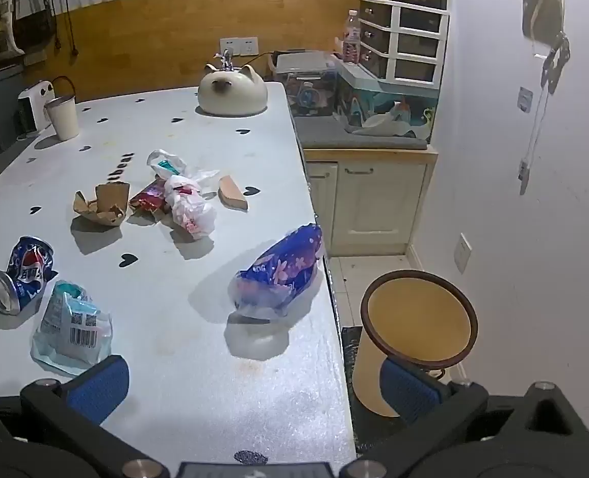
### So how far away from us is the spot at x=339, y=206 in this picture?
143.5 cm

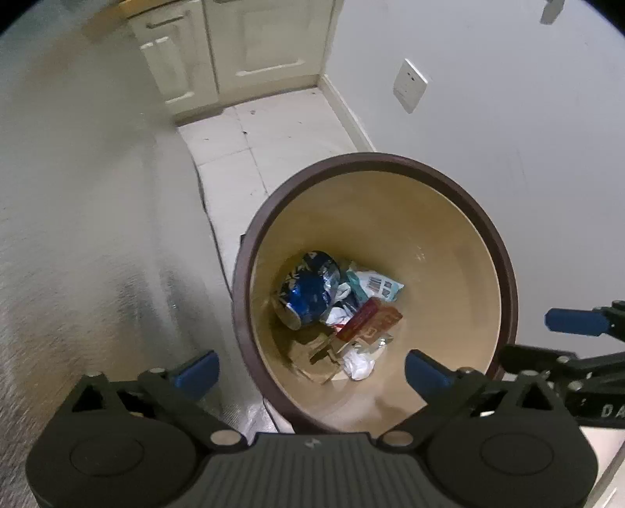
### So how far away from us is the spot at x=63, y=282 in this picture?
13.2 cm

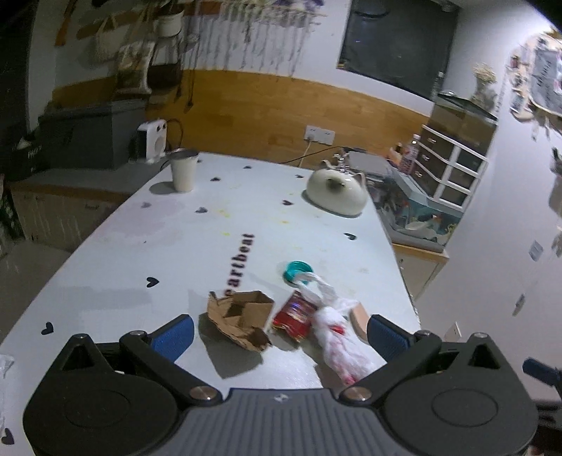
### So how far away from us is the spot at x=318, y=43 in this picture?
106.6 cm

